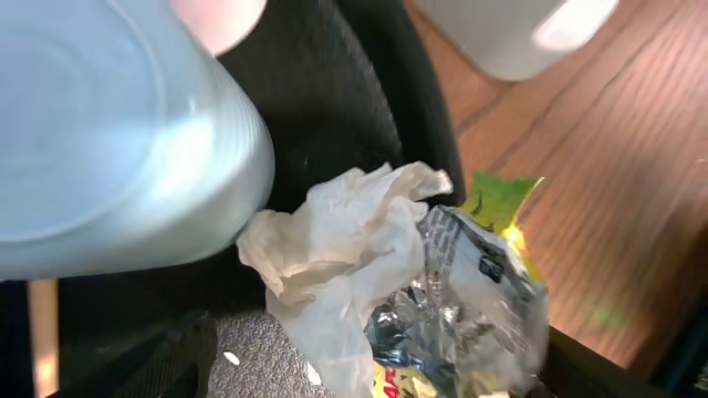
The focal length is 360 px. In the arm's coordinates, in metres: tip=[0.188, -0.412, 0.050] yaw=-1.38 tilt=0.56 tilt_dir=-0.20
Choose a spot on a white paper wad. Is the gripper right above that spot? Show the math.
White paper wad: at (331, 265)
Where the gripper would land: (339, 309)
Offset right in the picture ~ -0.001 m
Offset up in the picture ~ 0.014 m
Picture right, in the arm's axes = (cos(yaw), sin(yaw)) = (cos(-1.38), sin(-1.38)) = (0.190, -0.982)
Picture up, in the arm's axes = (-sin(yaw), cos(yaw)) = (0.982, 0.190)
Move = offset right * picture right + offset up * picture up = -0.001 * (0.190, -0.982) + 0.014 * (0.982, 0.190) = (0.014, 0.004) m
Goal = tip + move = (0.188, -0.412) + (0.014, 0.004) = (0.202, -0.408) m
Length of the move = sqrt(0.014**2 + 0.004**2) = 0.015 m
Lined up (within 0.02 m)? 0.015 < 0.02, so yes
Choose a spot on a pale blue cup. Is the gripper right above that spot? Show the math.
Pale blue cup: at (111, 144)
Where the gripper would land: (339, 309)
Offset right in the picture ~ -0.047 m
Offset up in the picture ~ 0.041 m
Picture right, in the arm's axes = (cos(yaw), sin(yaw)) = (cos(-1.38), sin(-1.38)) = (0.190, -0.982)
Picture up, in the arm's axes = (-sin(yaw), cos(yaw)) = (0.982, 0.190)
Move = offset right * picture right + offset up * picture up = -0.047 * (0.190, -0.982) + 0.041 * (0.982, 0.190) = (0.031, 0.054) m
Goal = tip + move = (0.188, -0.412) + (0.031, 0.054) = (0.219, -0.358) m
Length of the move = sqrt(0.031**2 + 0.054**2) = 0.062 m
Lined up (within 0.02 m)? 0.062 >= 0.02, so no
